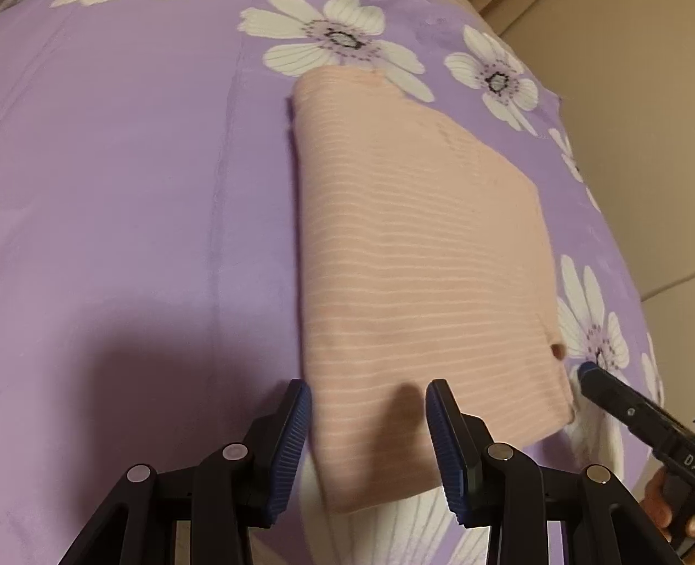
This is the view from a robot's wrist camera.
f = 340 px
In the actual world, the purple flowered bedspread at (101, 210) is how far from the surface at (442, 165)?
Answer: ~0.188 m.
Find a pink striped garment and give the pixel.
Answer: (419, 277)
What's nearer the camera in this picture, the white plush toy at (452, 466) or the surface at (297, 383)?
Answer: The camera can't see the white plush toy from here.
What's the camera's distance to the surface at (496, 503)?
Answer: ~0.060 m.
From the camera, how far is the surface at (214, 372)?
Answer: ~0.115 m.
